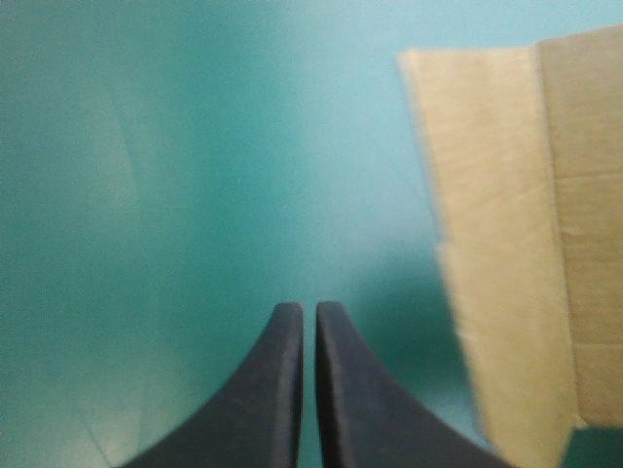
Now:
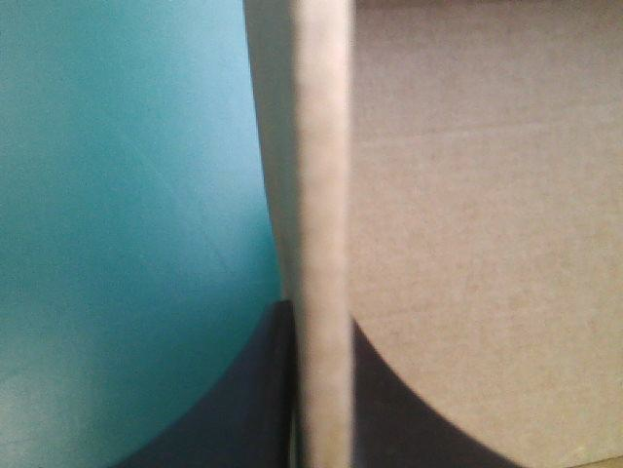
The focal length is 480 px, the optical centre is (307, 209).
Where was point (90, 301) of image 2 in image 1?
[381, 272]
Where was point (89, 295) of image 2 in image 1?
[380, 268]
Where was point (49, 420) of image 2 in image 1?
hidden
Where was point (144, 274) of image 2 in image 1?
[418, 256]
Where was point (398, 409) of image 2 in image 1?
on the gripper
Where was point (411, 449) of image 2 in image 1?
on the gripper
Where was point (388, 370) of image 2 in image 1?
on the gripper
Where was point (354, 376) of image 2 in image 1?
on the gripper
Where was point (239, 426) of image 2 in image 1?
on the gripper
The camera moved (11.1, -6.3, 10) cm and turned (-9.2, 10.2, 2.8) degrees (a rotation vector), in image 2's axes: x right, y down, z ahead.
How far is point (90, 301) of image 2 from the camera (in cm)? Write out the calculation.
Same point in image 1: (381, 272)
Lens distortion: small
Without the rotation = (381, 272) rotated by (9.2, -10.2, -2.8) degrees = (296, 193)
Disparity in x = 296 − 90 = 206 px
Pixels from centre = 296 − 307 = -11 px
Depth = (focal length × move right − pixels from centre × move ahead) / disparity = (480 × 11.1 − (-11) × 10) / 206 = (5328 − (-110)) / 206 = 5438 / 206 = 26.4 cm
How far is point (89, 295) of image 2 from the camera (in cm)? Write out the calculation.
Same point in image 1: (380, 268)
Lens distortion: small
Without the rotation = (380, 268) rotated by (9.2, -10.2, -2.8) degrees = (295, 189)
Disparity in x = 295 − 89 = 206 px
Pixels from centre = 295 − 307 = -12 px
Depth = (focal length × move right − pixels from centre × move ahead) / disparity = (480 × 11.1 − (-12) × 10) / 206 = (5328 − (-120)) / 206 = 5448 / 206 = 26.4 cm
